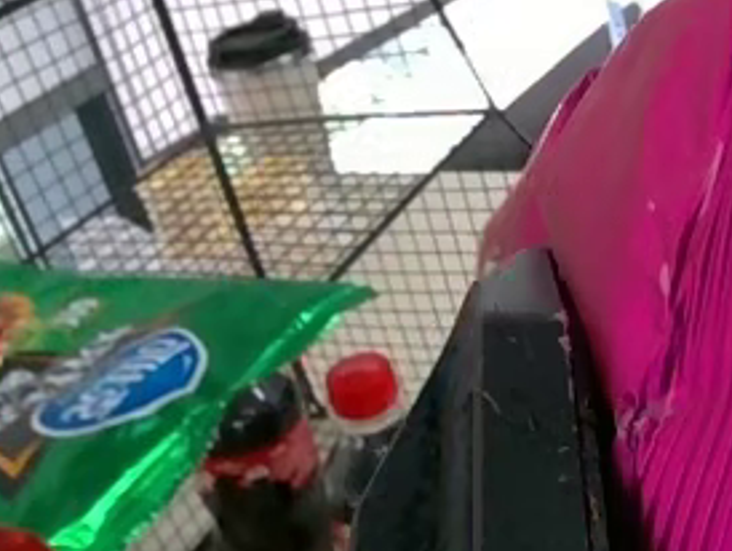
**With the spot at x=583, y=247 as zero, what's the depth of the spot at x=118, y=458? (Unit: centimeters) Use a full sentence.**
The range offset of the spot at x=118, y=458 beyond the spot at x=583, y=247 is 21.0 cm.

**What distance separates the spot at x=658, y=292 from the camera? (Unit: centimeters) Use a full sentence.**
The distance between the lens and the spot at x=658, y=292 is 6.8 cm.

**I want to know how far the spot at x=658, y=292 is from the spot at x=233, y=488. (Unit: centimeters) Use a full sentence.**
Measured point to point, the spot at x=658, y=292 and the spot at x=233, y=488 are 44.0 cm apart.

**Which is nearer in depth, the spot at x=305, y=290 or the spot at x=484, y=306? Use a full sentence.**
The spot at x=305, y=290 and the spot at x=484, y=306 differ in depth, and the closer of them is the spot at x=484, y=306.

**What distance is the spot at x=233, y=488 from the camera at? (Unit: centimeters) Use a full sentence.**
Looking through the camera, the spot at x=233, y=488 is about 49.1 cm away.

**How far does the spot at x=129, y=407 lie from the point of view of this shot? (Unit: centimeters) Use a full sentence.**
The distance between the lens and the spot at x=129, y=407 is 31.3 cm.

